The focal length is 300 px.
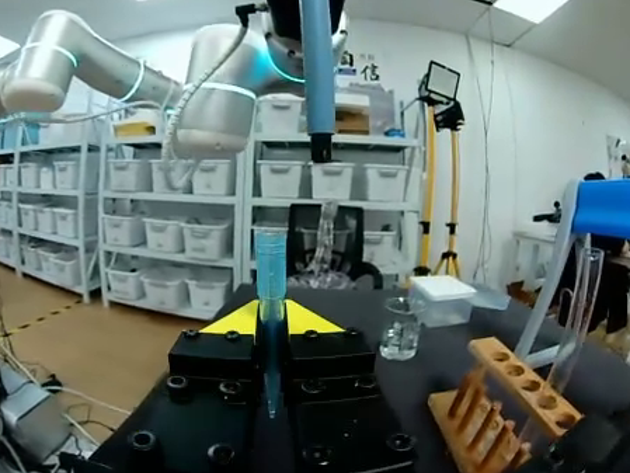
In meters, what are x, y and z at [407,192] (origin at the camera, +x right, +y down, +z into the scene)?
(0.679, -0.299, 2.073)

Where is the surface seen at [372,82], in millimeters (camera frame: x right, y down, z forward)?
(525, -1278, 2237)

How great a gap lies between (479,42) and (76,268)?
4352 millimetres

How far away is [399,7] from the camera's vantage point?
1915 millimetres

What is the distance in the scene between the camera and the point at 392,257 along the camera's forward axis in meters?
1.91

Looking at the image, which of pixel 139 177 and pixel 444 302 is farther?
pixel 139 177

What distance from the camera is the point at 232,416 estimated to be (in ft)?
0.21

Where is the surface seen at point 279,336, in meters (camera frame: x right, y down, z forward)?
(-0.012, 0.038, 0.109)

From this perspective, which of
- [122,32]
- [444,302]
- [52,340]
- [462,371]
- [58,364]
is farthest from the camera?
[122,32]

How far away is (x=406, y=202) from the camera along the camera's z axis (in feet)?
6.21

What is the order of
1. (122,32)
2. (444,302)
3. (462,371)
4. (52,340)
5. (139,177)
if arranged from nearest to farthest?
1. (462,371)
2. (444,302)
3. (52,340)
4. (139,177)
5. (122,32)

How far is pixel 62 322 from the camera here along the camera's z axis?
58.84 inches

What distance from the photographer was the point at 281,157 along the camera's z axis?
2243 mm

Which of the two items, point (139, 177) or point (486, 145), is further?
point (486, 145)

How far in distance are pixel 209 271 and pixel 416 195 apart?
1623mm

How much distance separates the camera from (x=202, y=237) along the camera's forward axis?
181.2 centimetres

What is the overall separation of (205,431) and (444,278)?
24.90 inches

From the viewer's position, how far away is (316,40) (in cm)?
8.8

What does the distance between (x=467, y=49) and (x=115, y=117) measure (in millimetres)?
3468

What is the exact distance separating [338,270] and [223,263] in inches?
29.85

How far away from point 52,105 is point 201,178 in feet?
5.09

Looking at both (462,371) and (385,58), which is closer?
(462,371)

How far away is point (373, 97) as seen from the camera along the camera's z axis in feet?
7.39
